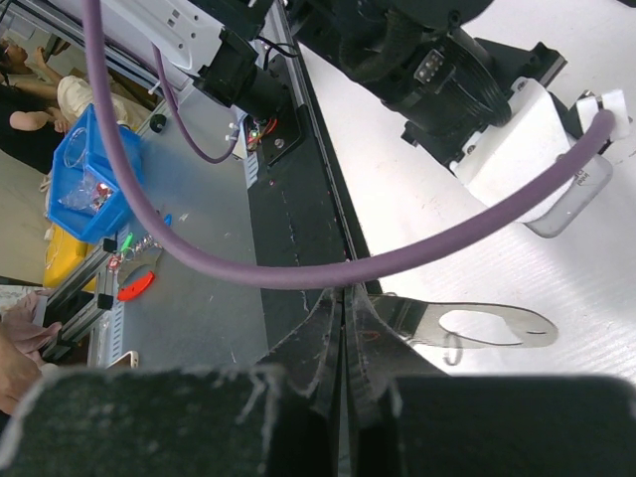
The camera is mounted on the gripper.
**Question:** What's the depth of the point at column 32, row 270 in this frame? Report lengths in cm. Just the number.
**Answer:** 250.8

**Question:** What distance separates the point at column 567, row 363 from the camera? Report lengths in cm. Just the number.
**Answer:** 27.8

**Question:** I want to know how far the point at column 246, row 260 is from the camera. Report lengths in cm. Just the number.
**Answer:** 56.5

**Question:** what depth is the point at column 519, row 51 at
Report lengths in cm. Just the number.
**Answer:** 22.4

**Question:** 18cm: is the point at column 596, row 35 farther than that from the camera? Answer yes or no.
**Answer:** yes

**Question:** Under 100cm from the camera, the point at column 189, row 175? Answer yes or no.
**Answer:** yes

